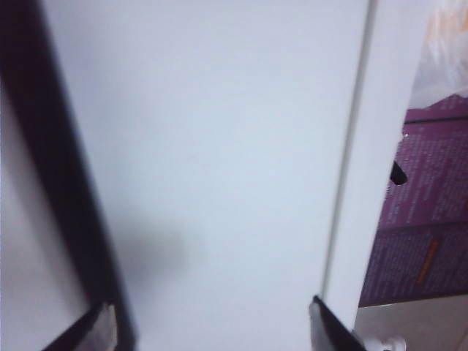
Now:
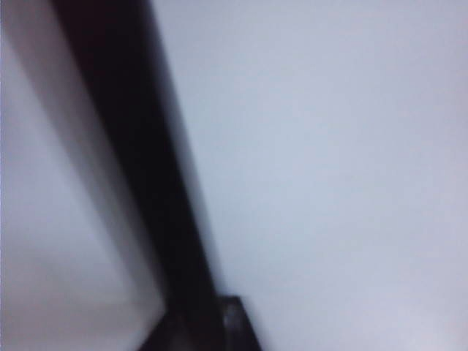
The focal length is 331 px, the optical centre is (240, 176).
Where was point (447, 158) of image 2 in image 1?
[264, 147]
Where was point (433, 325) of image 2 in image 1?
[285, 280]
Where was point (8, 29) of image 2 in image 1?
out of view
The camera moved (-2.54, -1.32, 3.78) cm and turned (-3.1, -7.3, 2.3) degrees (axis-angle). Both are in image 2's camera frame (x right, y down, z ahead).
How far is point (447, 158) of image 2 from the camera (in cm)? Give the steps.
In image 1: (264, 147)
Lens distortion: small
Without the rotation = (264, 147) rotated by (3.1, 7.3, -2.3) degrees = (306, 126)
Parallax in x = 306 − 447 = -141 px
Pixels from centre = 306 − 240 = 66 px
Depth = (focal length × move right − pixels from centre × move ahead) ÷ parallax = (331 × (-2.54) − 66 × 3.78) ÷ (-141) = (-840.74 − 249.48) ÷ (-141) = -1090.22 ÷ (-141) = 7.7 cm
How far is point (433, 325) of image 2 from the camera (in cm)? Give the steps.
In image 1: (285, 280)
Lens distortion: small
Without the rotation = (285, 280) rotated by (3.1, 7.3, -2.3) degrees = (332, 260)
Parallax in x = 332 − 433 = -101 px
Pixels from centre = 332 − 240 = 92 px
Depth = (focal length × move right − pixels from centre × move ahead) ÷ parallax = (331 × (-2.54) − 92 × 3.78) ÷ (-101) = (-840.74 − 347.76) ÷ (-101) = -1188.5 ÷ (-101) = 11.8 cm
